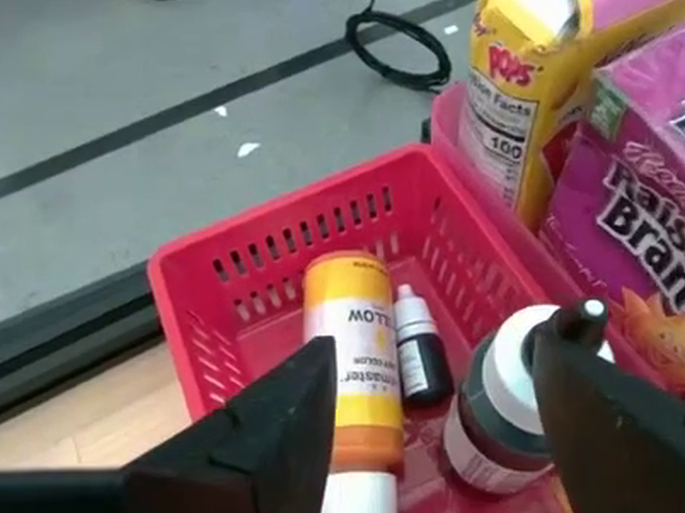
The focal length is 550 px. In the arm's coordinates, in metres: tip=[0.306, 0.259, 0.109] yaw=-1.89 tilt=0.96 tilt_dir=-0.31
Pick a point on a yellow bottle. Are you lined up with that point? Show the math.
Yellow bottle: pixel (355, 374)
Going straight down, the gripper lands at: (415, 479)
Gap right in the image ≈ -0.020 m
Gap up in the image ≈ 0.026 m
Image right, in the arm's axes = (cos(yaw), sin(yaw)) = (cos(-1.89), sin(-1.89)) = (-0.314, -0.949)
Image up, in the arm's axes = (-sin(yaw), cos(yaw)) = (0.949, -0.314)
Move = gap right × image right + gap up × image up = -0.020 × (-0.314, -0.949) + 0.026 × (0.949, -0.314) = (0.031, 0.011) m
New position = tip + move = (0.306, 0.259) + (0.031, 0.011) = (0.337, 0.270) m
Length of the move = √(0.031² + 0.011²) = 0.033 m
Lined up (within 0.02 m)? 0.033 ≥ 0.02, so no
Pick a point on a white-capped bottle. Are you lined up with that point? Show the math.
White-capped bottle: pixel (500, 396)
Going straight down, the gripper lands at: (415, 479)
Gap right in the image ≈ 0.016 m
Gap up in the image ≈ -0.003 m
Image right, in the arm's axes = (cos(yaw), sin(yaw)) = (cos(-1.89), sin(-1.89)) = (-0.314, -0.949)
Image up, in the arm's axes = (-sin(yaw), cos(yaw)) = (0.949, -0.314)
Move = gap right × image right + gap up × image up = 0.016 × (-0.314, -0.949) + (-0.003) × (0.949, -0.314) = (-0.008, -0.014) m
New position = tip + move = (0.306, 0.259) + (-0.008, -0.014) = (0.298, 0.245) m
Length of the move = √((-0.008)² + (-0.014)²) = 0.016 m
Lined up (within 0.02 m)? 0.016 < 0.02, so yes
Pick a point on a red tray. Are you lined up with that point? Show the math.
Red tray: pixel (278, 247)
Going straight down, the gripper lands at: (415, 479)
Gap right in the image ≈ -0.050 m
Gap up in the image ≈ 0.074 m
Image right, in the arm's axes = (cos(yaw), sin(yaw)) = (cos(-1.89), sin(-1.89)) = (-0.314, -0.949)
Image up, in the arm's axes = (-sin(yaw), cos(yaw)) = (0.949, -0.314)
Move = gap right × image right + gap up × image up = -0.050 × (-0.314, -0.949) + 0.074 × (0.949, -0.314) = (0.086, 0.024) m
New position = tip + move = (0.306, 0.259) + (0.086, 0.024) = (0.392, 0.283) m
Length of the move = √(0.086² + 0.024²) = 0.089 m
Lined up (within 0.02 m)? 0.089 ≥ 0.02, so no
